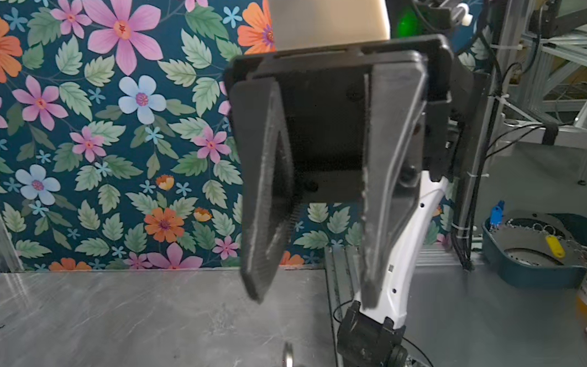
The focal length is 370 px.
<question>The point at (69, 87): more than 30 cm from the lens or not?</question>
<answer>yes</answer>
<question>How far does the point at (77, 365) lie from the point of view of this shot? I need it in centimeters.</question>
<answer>Its depth is about 61.2 cm.</answer>
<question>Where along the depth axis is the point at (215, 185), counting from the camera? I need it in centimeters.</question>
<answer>Roughly 78.1 cm.</answer>
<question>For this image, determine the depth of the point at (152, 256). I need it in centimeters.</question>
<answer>Around 86.3 cm.</answer>
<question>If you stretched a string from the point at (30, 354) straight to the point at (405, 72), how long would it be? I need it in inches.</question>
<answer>Somewhere around 29.9 in.</answer>
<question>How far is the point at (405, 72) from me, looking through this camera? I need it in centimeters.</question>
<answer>The point at (405, 72) sits about 13.8 cm away.</answer>
